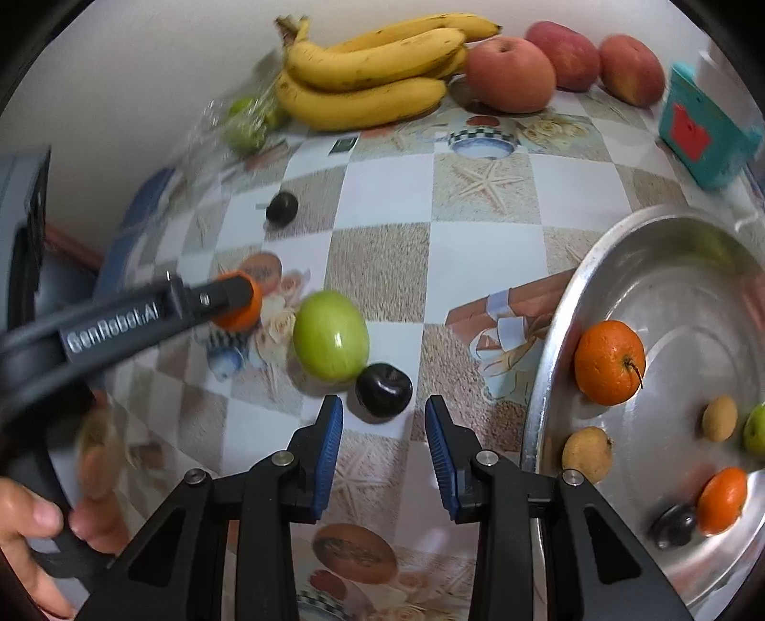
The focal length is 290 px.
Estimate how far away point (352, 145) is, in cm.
20.4
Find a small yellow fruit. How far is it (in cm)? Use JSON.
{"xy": [588, 447], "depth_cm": 9.1}
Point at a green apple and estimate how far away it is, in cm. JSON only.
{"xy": [330, 337], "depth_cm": 13.1}
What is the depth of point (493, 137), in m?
0.163
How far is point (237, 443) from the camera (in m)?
0.172
